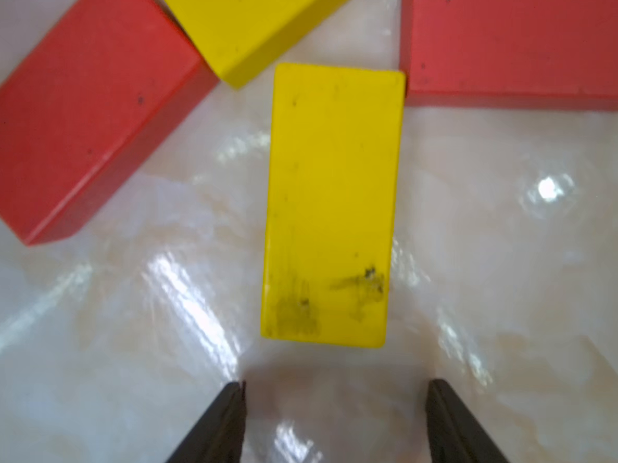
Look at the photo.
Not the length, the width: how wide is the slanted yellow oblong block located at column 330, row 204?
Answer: I'd say 3.0 centimeters.
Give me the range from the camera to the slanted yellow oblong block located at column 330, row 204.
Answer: I'd estimate 8.3 centimeters.
